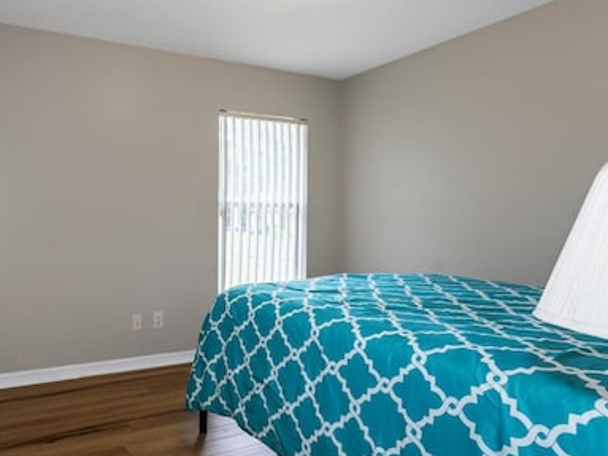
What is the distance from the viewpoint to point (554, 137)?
10.3 ft

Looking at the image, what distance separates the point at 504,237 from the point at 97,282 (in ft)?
9.26

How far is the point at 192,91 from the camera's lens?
3669 mm

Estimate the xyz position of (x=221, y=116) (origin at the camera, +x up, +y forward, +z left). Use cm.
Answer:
(92, 383, 70)

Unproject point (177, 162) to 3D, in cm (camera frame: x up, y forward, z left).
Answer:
(51, 359, 101)

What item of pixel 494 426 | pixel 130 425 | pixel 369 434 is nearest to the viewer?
pixel 494 426

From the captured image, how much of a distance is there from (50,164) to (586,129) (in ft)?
11.0

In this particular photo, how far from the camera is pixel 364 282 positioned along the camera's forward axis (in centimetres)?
262

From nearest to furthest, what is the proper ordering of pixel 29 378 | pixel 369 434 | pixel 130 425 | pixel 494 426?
pixel 494 426
pixel 369 434
pixel 130 425
pixel 29 378

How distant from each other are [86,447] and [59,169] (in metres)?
1.85

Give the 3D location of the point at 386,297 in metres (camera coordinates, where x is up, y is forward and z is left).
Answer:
(-0.31, 2.19, -0.35)

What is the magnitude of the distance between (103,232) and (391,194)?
2.38 meters

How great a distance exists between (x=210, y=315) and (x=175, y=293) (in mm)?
1340

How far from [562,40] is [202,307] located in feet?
9.83

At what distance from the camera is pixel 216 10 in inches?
114

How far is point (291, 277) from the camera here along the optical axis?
169 inches

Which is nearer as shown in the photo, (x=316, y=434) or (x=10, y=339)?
(x=316, y=434)

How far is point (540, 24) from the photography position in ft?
10.4

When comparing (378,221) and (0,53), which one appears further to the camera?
(378,221)

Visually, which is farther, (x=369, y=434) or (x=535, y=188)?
(x=535, y=188)

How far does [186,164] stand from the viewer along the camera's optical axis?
3.64 meters

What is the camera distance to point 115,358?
331cm

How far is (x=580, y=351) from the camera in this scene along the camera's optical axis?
4.80 feet
